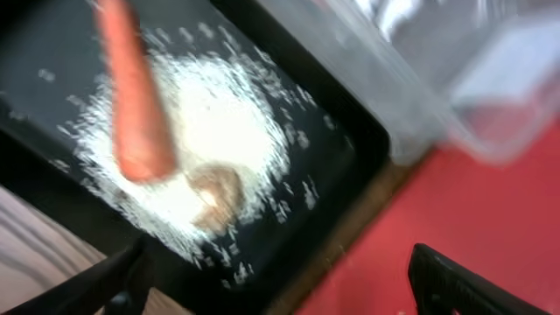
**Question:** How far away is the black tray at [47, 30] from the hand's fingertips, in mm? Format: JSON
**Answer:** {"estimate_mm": 224}

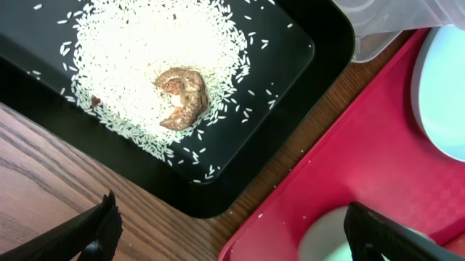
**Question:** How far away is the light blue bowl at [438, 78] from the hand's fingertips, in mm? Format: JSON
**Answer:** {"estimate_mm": 256}

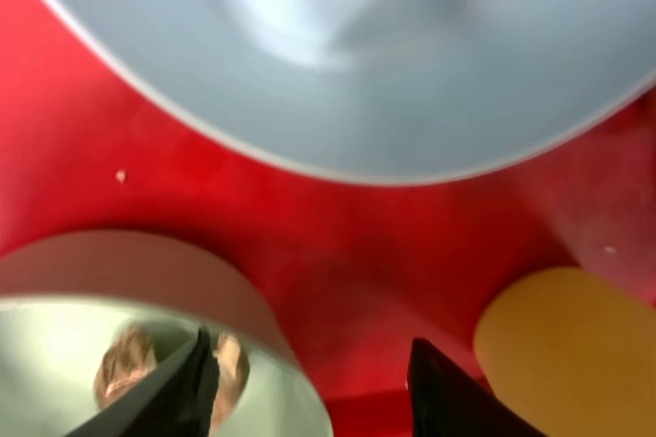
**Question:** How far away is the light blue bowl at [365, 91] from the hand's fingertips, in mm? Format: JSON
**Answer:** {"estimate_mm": 69}

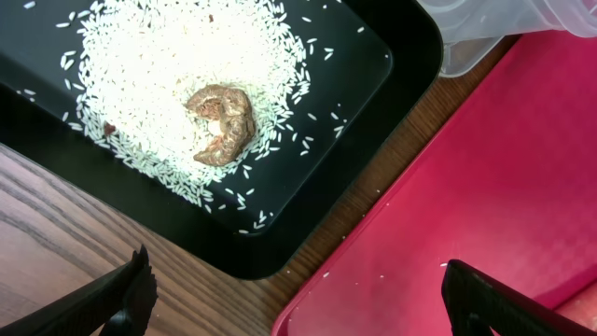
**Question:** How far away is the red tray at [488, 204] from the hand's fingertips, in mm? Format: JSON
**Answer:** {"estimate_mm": 221}

